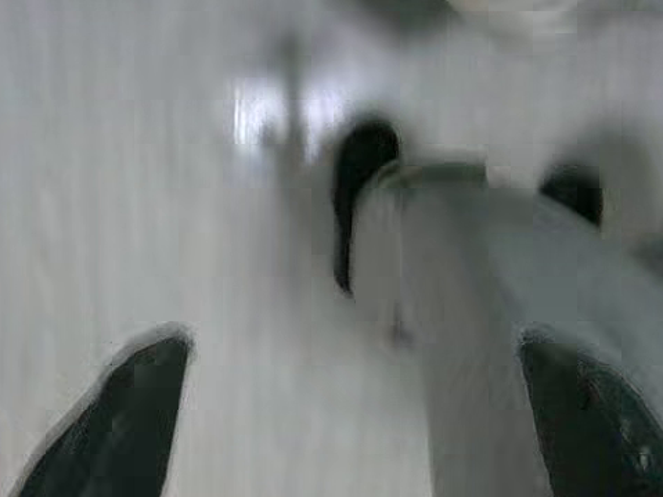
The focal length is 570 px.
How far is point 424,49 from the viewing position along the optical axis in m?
0.572

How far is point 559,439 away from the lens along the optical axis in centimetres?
9.3

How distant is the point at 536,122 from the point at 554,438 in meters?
0.560

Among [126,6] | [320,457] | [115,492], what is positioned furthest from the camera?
[320,457]

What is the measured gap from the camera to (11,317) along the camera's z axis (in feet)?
1.931

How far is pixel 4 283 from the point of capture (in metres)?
0.578

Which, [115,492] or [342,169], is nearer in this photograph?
[115,492]

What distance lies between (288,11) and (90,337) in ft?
1.319

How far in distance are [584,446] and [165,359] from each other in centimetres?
6.8

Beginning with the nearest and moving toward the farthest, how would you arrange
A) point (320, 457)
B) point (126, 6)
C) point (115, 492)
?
point (115, 492)
point (126, 6)
point (320, 457)

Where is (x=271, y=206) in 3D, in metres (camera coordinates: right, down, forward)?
(-0.064, -0.044, 0.592)

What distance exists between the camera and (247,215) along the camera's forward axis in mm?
594

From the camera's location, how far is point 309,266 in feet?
2.019

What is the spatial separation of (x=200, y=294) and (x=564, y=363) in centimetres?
55.2

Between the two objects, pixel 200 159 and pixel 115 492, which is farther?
pixel 200 159

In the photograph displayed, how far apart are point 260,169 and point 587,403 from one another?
1.703ft

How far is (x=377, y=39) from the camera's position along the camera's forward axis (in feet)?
1.857

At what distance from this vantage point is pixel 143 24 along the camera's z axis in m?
0.537

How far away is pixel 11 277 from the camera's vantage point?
0.576 m

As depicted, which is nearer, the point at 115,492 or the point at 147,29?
the point at 115,492

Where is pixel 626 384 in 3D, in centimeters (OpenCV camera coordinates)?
(4.5, 2.1, 8.7)

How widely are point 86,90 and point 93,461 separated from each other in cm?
55.4

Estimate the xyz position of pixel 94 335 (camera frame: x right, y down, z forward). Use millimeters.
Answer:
(-262, 96, 608)
